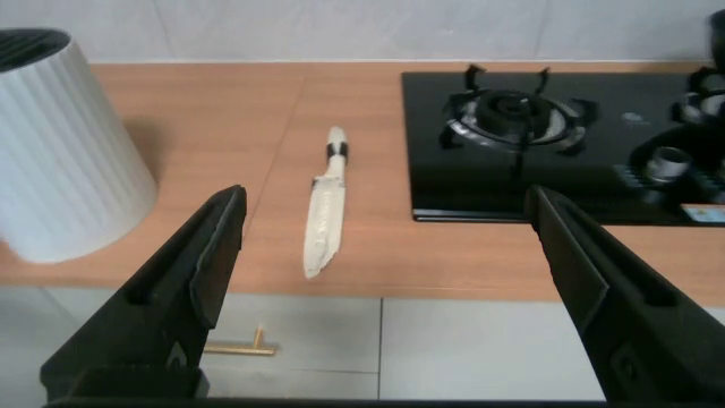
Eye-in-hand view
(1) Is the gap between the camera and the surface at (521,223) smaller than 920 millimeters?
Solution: Yep
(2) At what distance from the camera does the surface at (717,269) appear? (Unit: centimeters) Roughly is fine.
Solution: About 39 centimeters
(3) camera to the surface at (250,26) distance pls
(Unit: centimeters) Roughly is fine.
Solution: About 76 centimeters
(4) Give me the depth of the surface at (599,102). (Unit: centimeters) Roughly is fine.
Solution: About 61 centimeters
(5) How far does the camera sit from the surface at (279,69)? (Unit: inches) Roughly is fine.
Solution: About 28 inches
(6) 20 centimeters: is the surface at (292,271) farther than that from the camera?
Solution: Yep
